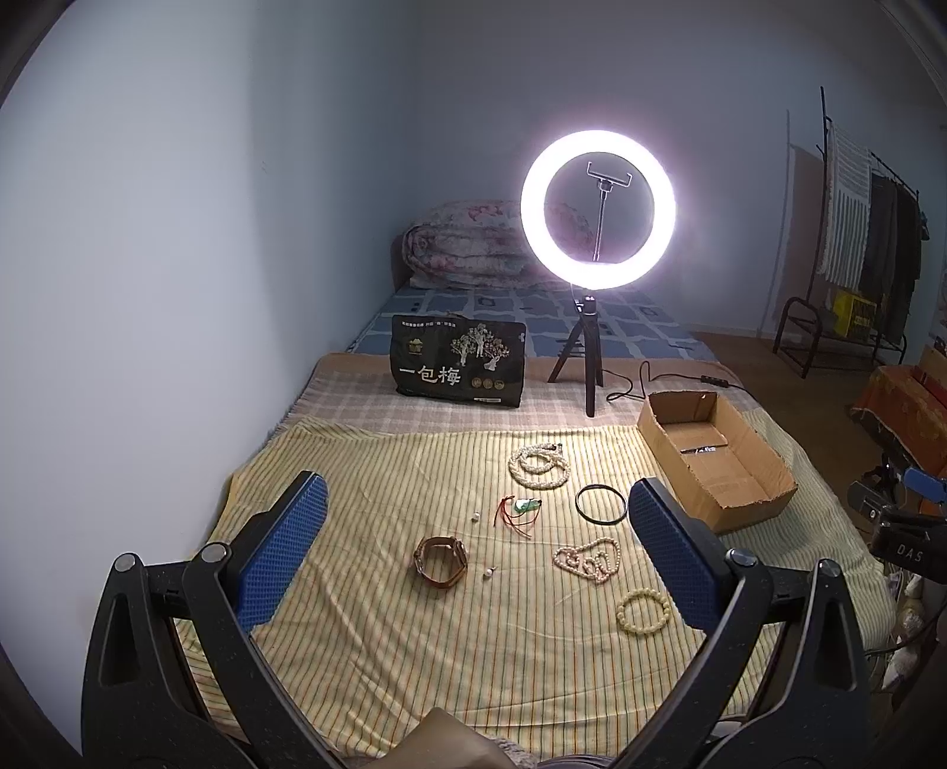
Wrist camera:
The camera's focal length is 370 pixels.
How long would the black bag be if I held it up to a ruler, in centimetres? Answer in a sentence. I'd guess 23.8 centimetres.
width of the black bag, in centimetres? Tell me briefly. The black bag: about 14.6 centimetres.
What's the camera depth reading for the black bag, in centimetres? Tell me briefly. Looks like 63.2 centimetres.
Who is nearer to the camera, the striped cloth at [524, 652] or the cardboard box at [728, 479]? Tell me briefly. The striped cloth, it seems.
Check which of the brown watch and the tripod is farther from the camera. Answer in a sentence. My answer is the tripod.
